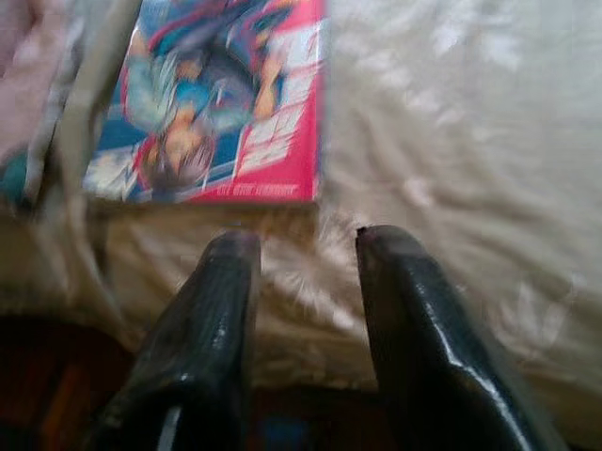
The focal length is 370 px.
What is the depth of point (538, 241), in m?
0.222
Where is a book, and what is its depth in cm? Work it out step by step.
Position in the image: (213, 115)
Edge pixels: (111, 100), (320, 101)
Apparent size = sqrt((320 - 111)**2 + (101 - 100)**2) = 209 px
True size ~ 14.8 cm
Distance from the camera = focal length * true size / apparent size = 370 * 14.8 / 209 = 26.2 cm
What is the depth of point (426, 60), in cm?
28.2
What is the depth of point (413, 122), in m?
0.260
